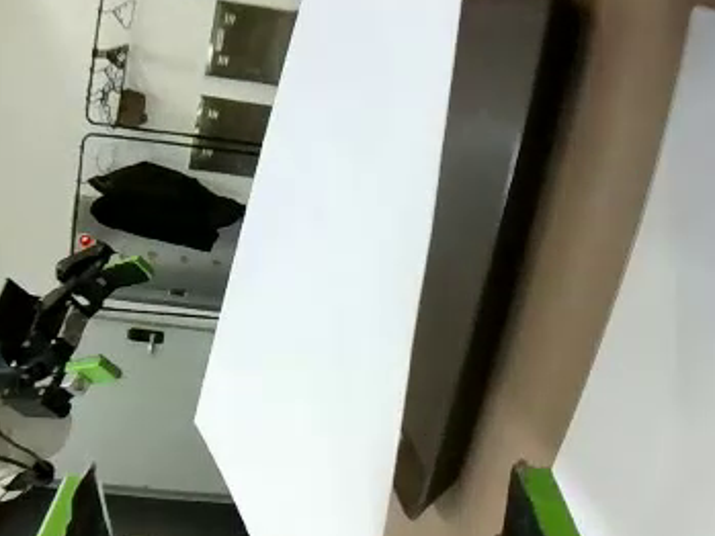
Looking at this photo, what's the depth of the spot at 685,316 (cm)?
roughly 30.8 centimetres
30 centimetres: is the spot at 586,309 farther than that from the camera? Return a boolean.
true
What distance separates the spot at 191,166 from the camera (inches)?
roughly 164.9 inches
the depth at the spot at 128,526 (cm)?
roughly 469.6 centimetres
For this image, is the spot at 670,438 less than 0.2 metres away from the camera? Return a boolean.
false
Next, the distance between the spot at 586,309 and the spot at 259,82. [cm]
roughly 393.7 centimetres
